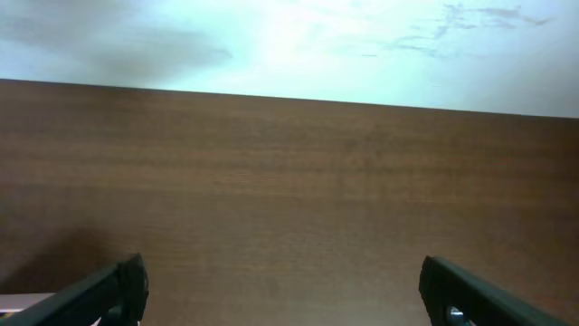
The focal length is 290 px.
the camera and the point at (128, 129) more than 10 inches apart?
yep

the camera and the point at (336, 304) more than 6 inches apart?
yep

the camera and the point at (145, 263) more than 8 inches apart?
yep

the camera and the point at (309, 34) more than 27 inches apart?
nope

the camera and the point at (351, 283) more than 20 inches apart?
nope

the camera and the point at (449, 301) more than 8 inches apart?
nope

